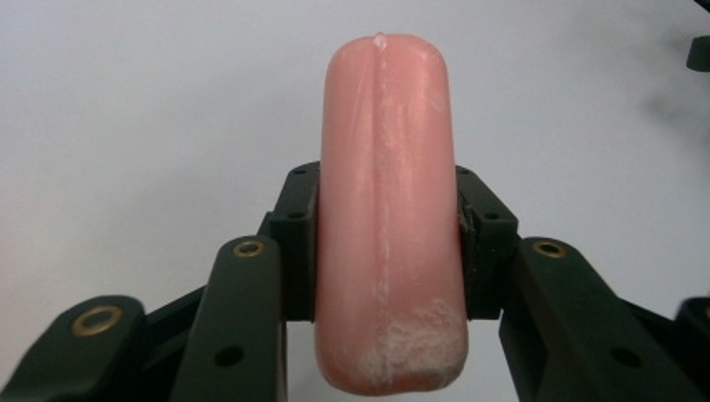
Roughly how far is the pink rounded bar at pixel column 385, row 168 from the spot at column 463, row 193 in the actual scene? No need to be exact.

roughly 2 cm

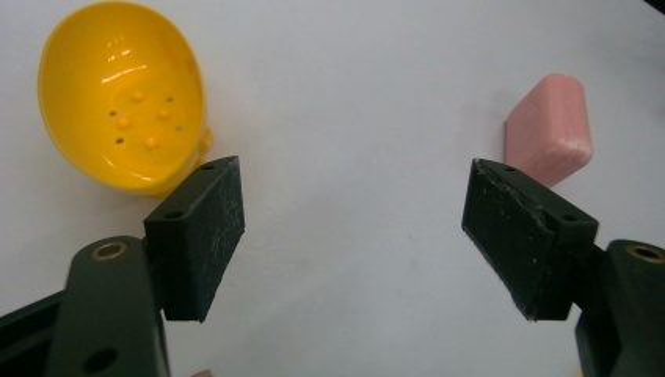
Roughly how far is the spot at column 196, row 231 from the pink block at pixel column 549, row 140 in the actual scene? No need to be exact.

roughly 22 cm

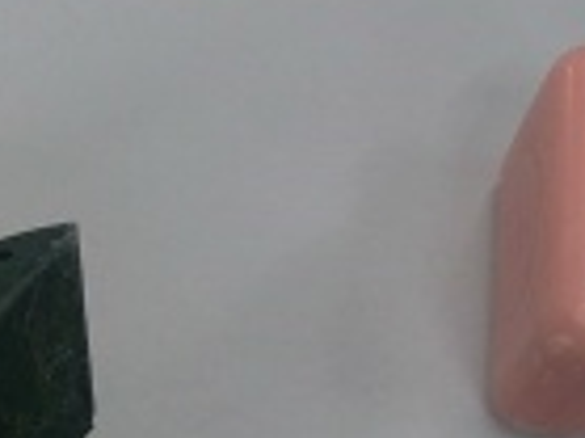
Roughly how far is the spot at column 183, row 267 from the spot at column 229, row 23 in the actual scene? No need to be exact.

roughly 8 cm

